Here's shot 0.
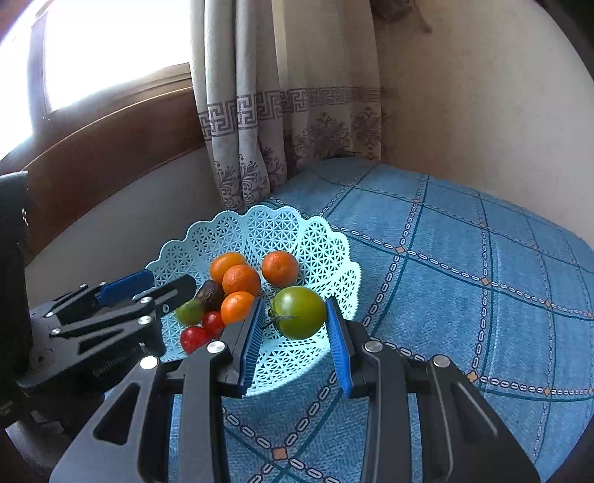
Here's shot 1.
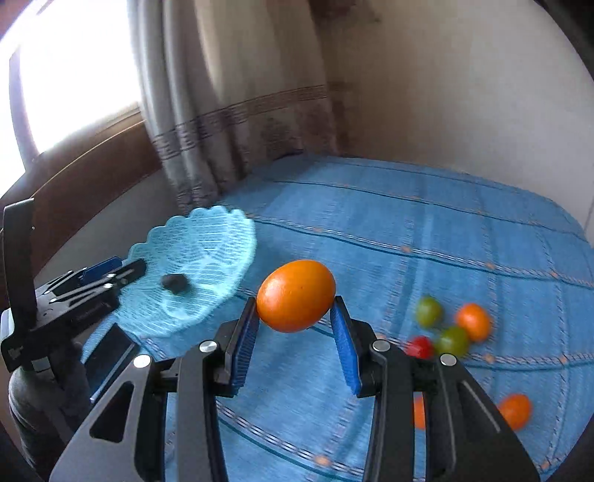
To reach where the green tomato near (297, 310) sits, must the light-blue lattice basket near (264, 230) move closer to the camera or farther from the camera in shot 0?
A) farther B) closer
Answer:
B) closer
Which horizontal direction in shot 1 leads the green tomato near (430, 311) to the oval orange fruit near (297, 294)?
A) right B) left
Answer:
B) left
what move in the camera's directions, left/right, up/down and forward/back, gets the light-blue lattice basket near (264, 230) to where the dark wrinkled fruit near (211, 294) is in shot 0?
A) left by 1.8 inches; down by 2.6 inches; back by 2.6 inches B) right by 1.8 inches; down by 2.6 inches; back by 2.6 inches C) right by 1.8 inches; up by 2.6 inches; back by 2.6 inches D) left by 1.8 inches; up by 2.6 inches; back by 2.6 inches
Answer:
A) left by 1.8 inches; down by 2.6 inches; back by 2.6 inches
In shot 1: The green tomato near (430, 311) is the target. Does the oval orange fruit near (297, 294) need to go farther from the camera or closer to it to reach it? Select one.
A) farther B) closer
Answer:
A) farther
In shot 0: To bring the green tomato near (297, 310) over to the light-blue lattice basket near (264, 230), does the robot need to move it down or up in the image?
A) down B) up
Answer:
B) up
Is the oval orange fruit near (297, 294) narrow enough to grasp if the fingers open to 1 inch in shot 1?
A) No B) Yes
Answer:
A) No
